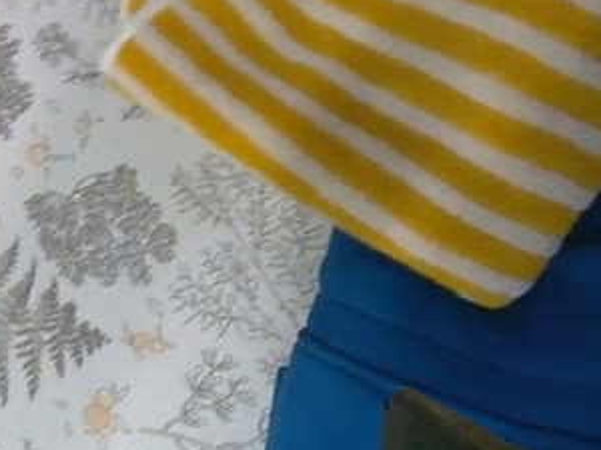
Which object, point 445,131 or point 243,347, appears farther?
point 243,347

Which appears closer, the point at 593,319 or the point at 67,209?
the point at 593,319

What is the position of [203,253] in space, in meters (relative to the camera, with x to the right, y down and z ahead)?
(-0.041, 0.012, 0.326)

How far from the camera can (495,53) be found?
23.2 centimetres

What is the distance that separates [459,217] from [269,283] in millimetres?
104

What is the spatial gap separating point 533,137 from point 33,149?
0.706ft

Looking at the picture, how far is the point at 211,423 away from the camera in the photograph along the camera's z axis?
0.330 m

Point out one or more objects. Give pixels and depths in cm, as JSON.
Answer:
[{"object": "striped cloth", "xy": [469, 39], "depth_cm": 23.6}]

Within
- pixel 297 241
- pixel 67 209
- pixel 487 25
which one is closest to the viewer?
pixel 487 25

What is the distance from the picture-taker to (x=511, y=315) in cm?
25.8

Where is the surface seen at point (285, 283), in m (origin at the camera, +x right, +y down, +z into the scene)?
(-0.006, 0.024, 0.318)

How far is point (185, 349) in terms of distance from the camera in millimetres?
331

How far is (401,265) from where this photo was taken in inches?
10.63

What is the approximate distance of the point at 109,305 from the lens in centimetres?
34.0

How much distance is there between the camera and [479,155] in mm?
236

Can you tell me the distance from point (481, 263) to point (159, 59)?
0.386 feet

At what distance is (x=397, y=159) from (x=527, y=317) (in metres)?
0.065

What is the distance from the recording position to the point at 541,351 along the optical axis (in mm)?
248
